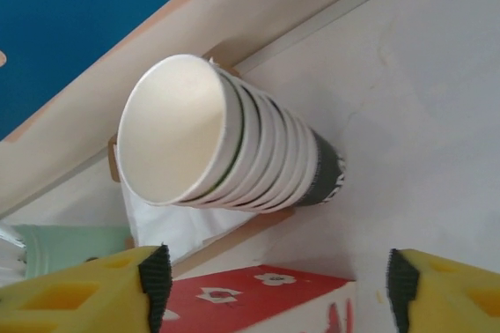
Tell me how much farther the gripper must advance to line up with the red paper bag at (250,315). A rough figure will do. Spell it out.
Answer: Sixty-five millimetres.
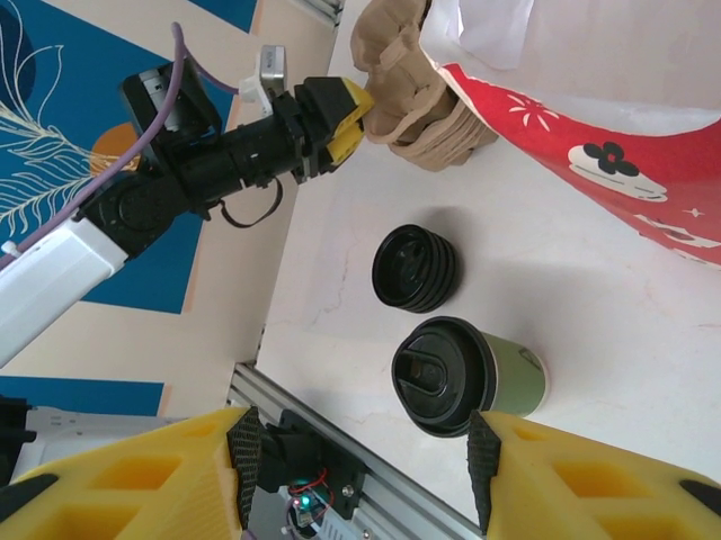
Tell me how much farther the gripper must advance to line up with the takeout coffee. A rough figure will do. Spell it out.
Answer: One hundred sixty-eight millimetres.
